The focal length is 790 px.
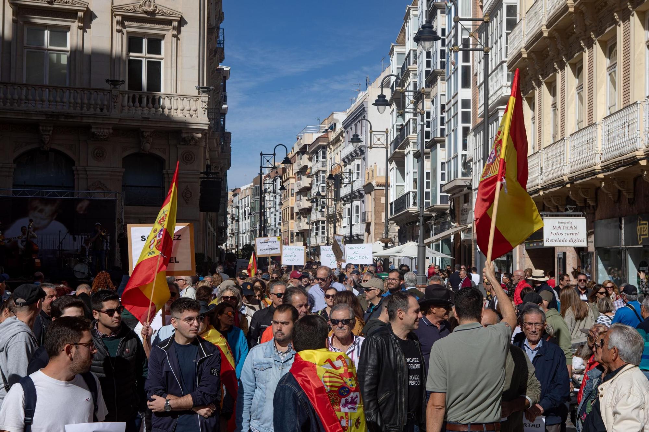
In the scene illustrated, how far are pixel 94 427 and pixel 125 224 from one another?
22.6 meters

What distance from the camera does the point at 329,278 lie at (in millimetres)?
14859

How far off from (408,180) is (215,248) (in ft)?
45.1

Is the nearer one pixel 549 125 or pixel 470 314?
pixel 470 314

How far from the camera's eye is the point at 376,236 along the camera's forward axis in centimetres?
7562

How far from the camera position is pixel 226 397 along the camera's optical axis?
264 inches

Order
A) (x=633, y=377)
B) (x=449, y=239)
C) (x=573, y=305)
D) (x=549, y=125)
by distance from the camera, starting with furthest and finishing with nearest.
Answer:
(x=449, y=239) → (x=549, y=125) → (x=573, y=305) → (x=633, y=377)

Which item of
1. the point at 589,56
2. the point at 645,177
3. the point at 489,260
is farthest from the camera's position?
the point at 589,56

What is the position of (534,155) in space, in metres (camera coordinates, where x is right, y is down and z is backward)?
(6.36, -1.83, -23.78)

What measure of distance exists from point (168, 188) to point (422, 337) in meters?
20.6

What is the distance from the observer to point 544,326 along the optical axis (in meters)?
7.04

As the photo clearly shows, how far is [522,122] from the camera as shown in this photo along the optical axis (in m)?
7.37

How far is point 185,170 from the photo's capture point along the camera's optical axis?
89.4 ft

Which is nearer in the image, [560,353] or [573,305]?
[560,353]

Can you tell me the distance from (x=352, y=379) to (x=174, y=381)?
6.06 ft

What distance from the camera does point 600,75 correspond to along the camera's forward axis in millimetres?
19156

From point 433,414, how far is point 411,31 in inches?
2071

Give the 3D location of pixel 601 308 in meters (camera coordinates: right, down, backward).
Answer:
(3.92, 1.31, -11.12)

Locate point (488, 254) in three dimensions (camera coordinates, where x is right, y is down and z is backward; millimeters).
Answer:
(1362, 321, -6531)

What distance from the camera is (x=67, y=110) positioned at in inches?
992

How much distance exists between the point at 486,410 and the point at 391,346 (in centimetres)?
82

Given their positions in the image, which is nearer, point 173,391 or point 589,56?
point 173,391

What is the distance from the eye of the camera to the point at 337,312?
21.4 ft
